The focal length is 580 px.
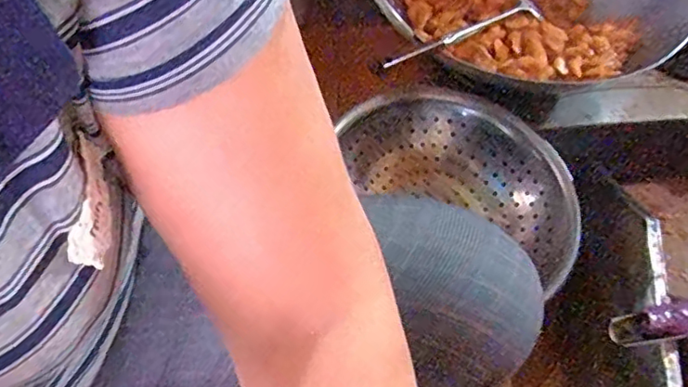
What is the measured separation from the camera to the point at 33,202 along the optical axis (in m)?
0.185

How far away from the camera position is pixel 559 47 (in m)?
0.887

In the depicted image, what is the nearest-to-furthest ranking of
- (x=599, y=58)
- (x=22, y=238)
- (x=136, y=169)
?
1. (x=22, y=238)
2. (x=136, y=169)
3. (x=599, y=58)

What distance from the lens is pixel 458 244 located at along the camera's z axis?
36.5 centimetres

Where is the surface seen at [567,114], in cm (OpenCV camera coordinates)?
(37.5, -13.2, 97.8)

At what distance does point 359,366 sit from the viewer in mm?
254

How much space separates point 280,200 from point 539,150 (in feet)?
2.078

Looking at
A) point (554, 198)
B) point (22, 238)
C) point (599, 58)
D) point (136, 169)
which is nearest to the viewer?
point (22, 238)

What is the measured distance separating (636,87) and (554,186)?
32.0cm

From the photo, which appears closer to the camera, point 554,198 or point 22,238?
point 22,238

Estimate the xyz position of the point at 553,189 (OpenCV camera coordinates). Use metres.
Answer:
(0.281, -0.005, 0.779)

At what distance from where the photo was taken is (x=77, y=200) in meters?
0.194

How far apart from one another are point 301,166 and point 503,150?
63.0cm

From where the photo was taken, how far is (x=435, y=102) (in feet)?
2.696

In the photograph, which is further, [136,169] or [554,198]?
[554,198]

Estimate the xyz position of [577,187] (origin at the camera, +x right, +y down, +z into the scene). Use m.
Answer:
(0.307, -0.007, 0.768)

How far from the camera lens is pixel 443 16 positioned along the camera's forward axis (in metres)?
0.882

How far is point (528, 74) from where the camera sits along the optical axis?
2.779 ft

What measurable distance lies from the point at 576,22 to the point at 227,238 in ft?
2.986

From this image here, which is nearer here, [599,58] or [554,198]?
[554,198]

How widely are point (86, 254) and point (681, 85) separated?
39.60 inches

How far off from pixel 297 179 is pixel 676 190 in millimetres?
874

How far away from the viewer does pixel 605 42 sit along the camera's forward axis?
0.890 m
